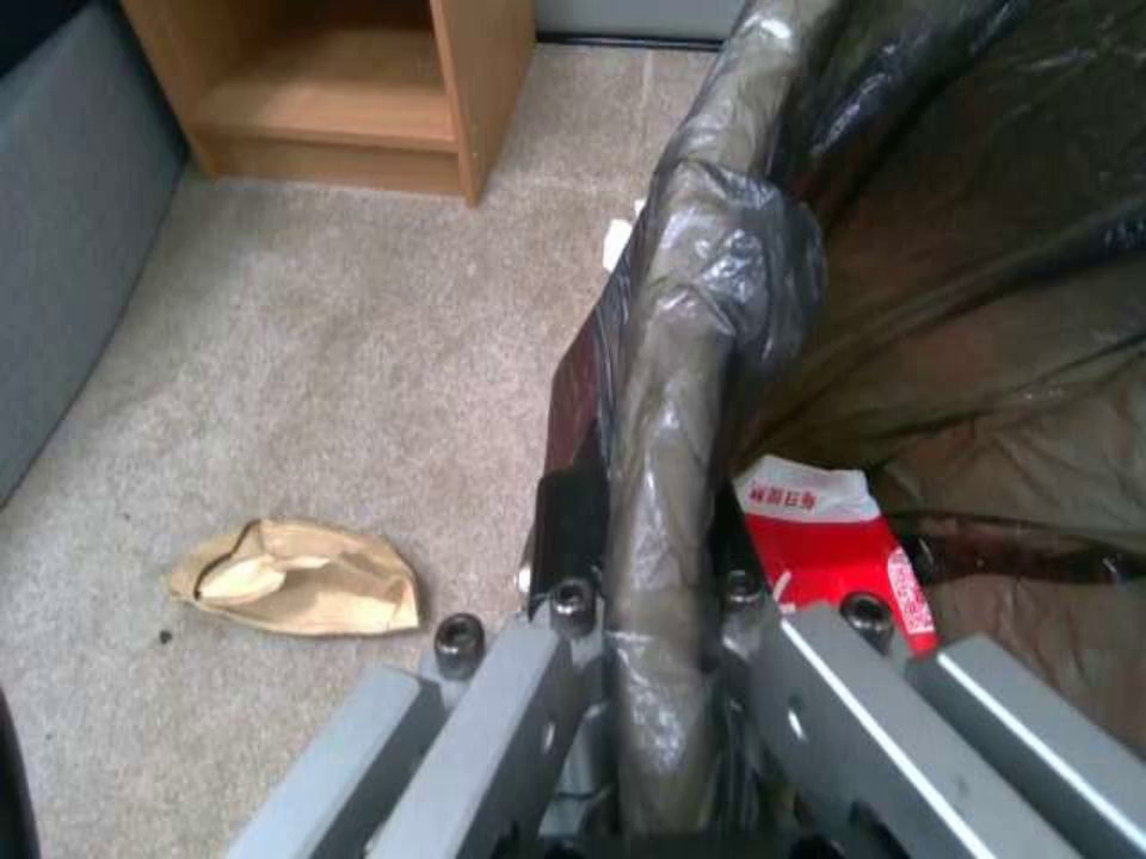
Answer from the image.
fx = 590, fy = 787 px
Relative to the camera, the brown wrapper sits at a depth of 486 millimetres.
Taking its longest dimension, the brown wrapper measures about 224 millimetres.
